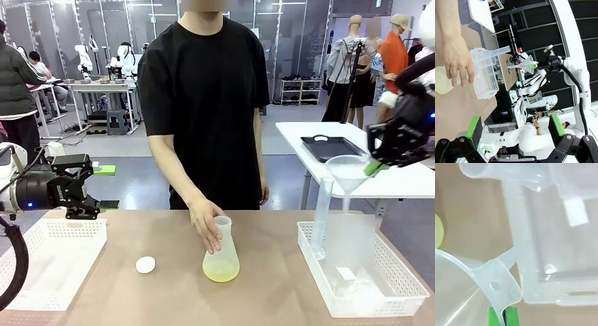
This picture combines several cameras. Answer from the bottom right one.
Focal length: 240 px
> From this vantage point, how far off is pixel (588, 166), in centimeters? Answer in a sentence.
The camera is separated from pixel (588, 166) by 40.6 cm.
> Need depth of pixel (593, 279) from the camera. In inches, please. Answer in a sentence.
Measured from the camera, pixel (593, 279) is 17.8 in away.
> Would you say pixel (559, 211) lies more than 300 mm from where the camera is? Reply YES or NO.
YES
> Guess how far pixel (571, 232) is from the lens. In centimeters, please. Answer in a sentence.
From the viewpoint of this photo, pixel (571, 232) is 44.5 cm away.
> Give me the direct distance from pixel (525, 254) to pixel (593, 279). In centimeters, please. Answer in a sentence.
The distance from pixel (525, 254) to pixel (593, 279) is 14.8 cm.
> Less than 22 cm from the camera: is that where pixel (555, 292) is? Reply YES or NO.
NO
